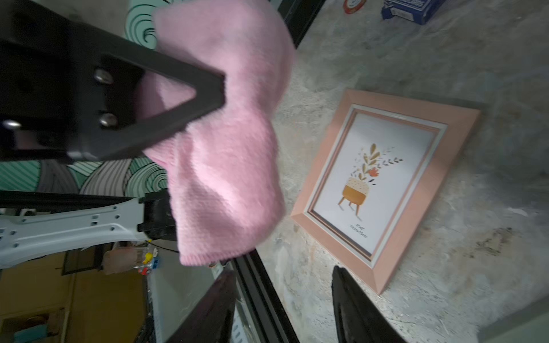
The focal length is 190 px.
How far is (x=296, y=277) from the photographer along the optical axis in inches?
11.29

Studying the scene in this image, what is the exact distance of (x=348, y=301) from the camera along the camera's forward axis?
73 millimetres

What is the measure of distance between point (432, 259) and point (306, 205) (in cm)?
14.2

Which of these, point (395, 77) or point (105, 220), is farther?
point (105, 220)

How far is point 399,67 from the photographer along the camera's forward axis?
0.227 m

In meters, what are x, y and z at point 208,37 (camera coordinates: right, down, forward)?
(-0.036, -0.064, 0.100)

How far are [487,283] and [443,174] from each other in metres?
0.090

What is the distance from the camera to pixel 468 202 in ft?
0.576

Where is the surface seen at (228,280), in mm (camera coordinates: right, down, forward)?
(-22, 46, 87)

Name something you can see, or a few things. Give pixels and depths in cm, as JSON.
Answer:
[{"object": "cloth", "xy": [226, 148], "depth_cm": 9.1}]

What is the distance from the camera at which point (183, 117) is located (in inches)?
3.63

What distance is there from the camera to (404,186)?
206 mm

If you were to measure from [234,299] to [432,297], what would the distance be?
7.78 inches

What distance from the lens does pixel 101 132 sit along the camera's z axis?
9.0 centimetres

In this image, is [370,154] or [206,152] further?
[370,154]

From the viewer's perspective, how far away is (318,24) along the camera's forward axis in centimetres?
31.8

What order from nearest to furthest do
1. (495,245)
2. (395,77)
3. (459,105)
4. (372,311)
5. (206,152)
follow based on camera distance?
1. (372,311)
2. (206,152)
3. (495,245)
4. (459,105)
5. (395,77)

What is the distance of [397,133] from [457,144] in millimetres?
51
